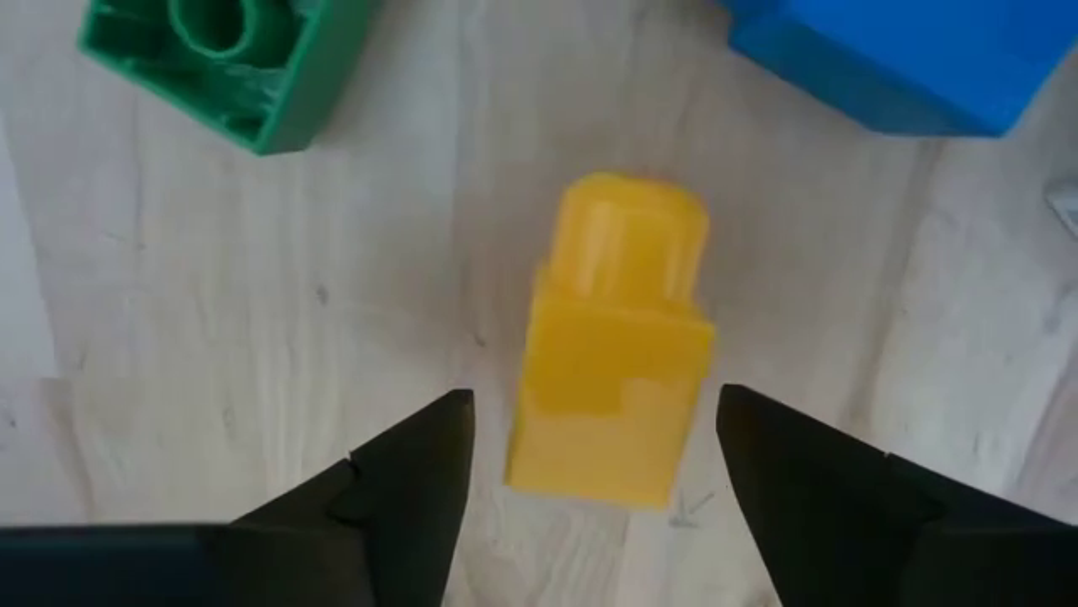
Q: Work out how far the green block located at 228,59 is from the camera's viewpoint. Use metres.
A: Roughly 0.087 m.
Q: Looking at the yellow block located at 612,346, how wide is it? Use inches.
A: Maybe 1.2 in.
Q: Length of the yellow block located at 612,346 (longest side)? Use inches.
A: Approximately 2.3 in.
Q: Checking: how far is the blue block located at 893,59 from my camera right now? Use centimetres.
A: Its depth is about 7.7 cm.
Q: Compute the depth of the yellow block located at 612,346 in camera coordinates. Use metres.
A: Estimated at 0.089 m.
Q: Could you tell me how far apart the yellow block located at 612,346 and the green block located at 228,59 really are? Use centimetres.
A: Around 7.7 cm.
